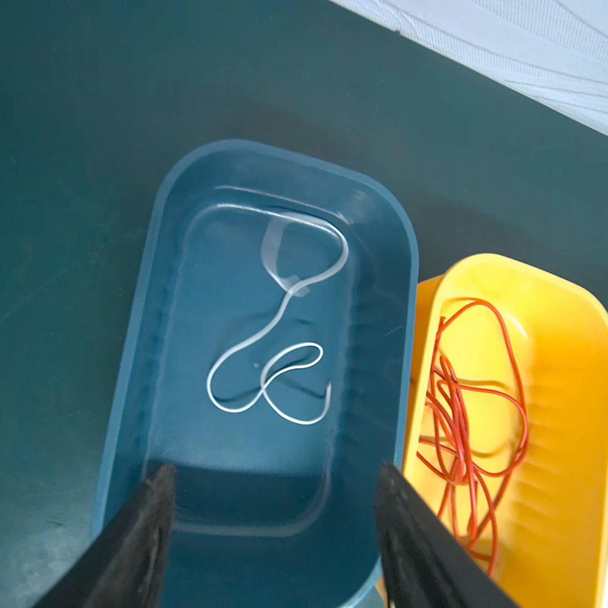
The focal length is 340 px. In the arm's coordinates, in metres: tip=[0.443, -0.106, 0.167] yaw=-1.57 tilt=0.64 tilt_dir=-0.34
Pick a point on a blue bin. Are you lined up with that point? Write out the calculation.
Blue bin: at (273, 541)
Spot straight below the gripper: (222, 399)
Error right in the picture ≈ 0.036 m
Error up in the picture ≈ -0.088 m
Picture right, in the arm's axes = (cos(yaw), sin(yaw)) = (cos(-1.57), sin(-1.57)) = (0.001, -1.000)
Picture up, in the arm's axes = (-sin(yaw), cos(yaw)) = (1.000, 0.001)
Move = error right × picture right + error up × picture up = 0.036 × (0.001, -1.000) + (-0.088) × (1.000, 0.001) = (-0.088, -0.036) m
New position = tip + move = (0.443, -0.106) + (-0.088, -0.036) = (0.355, -0.142) m
Distance to move = √((-0.088)² + (-0.036)²) = 0.095 m
Lined up (within 0.02 m)? 0.095 ≥ 0.02, so no
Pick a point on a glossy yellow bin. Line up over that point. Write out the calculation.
Glossy yellow bin: at (553, 514)
Spot straight below the gripper: (222, 399)
Error right in the picture ≈ 0.250 m
Error up in the picture ≈ -0.084 m
Picture right, in the arm's axes = (cos(yaw), sin(yaw)) = (cos(-1.57), sin(-1.57)) = (0.001, -1.000)
Picture up, in the arm's axes = (-sin(yaw), cos(yaw)) = (1.000, 0.001)
Move = error right × picture right + error up × picture up = 0.250 × (0.001, -1.000) + (-0.084) × (1.000, 0.001) = (-0.084, -0.250) m
New position = tip + move = (0.443, -0.106) + (-0.084, -0.250) = (0.359, -0.356) m
Distance to move = √((-0.084)² + (-0.250)²) = 0.264 m
Lined up before moving (within 0.02 m)? 0.264 ≥ 0.02, so no
